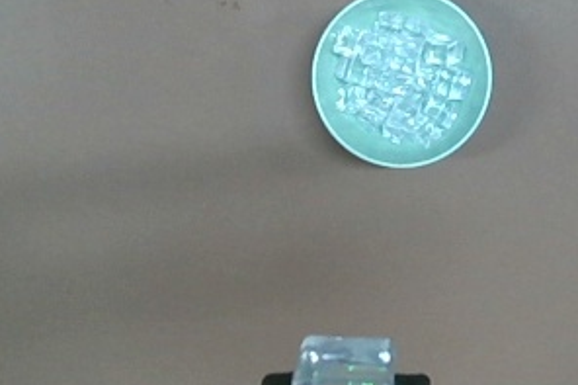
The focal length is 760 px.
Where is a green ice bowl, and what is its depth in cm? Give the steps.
Pixel: (403, 77)
Edges: (311, 78), (493, 78)
Apparent size = 493 - 311 = 182 px
Actual size ≈ 13.7 cm
Depth = focal length · actual size / apparent size = 760 · 13.7 / 182 = 57.2 cm
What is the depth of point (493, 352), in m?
0.651
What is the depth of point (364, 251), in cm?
63.6
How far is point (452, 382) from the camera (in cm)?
65.5
